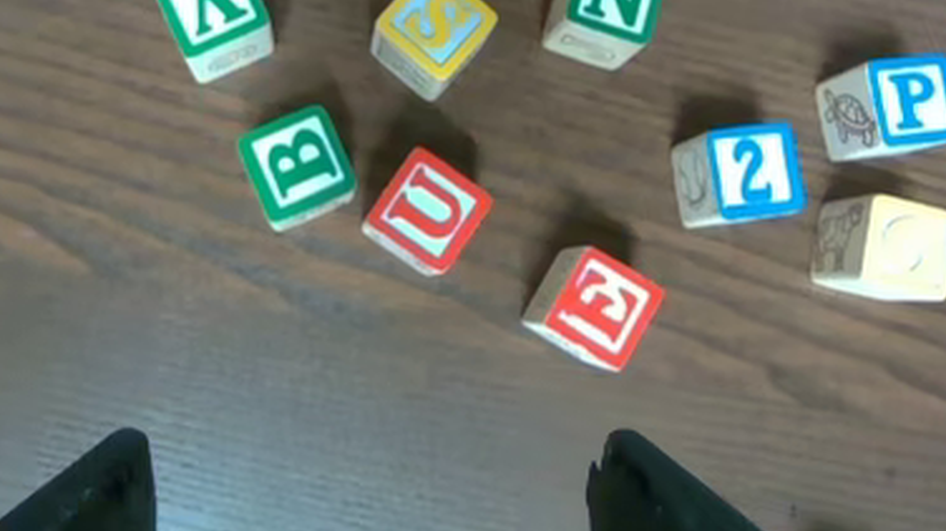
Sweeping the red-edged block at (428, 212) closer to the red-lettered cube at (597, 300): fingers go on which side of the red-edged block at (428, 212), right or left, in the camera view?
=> left
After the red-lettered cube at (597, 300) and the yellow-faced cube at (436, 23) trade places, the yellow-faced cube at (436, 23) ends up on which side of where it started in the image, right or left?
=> right
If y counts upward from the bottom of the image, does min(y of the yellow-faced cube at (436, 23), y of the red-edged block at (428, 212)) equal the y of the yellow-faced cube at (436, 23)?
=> no
